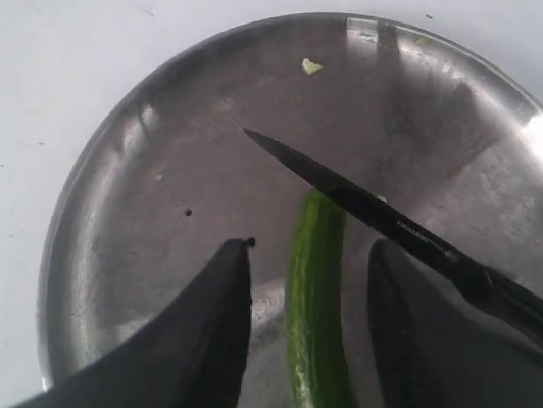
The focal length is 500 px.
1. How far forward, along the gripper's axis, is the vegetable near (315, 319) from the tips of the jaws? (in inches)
Around 2.6 inches forward.
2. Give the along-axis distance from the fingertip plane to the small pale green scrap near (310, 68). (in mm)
About 171 millimetres along the axis.
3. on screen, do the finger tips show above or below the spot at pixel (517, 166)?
The finger tips appear below the spot at pixel (517, 166) in the camera image.
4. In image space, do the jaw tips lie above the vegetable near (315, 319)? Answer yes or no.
Yes.
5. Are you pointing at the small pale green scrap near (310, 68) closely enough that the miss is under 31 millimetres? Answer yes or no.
Yes
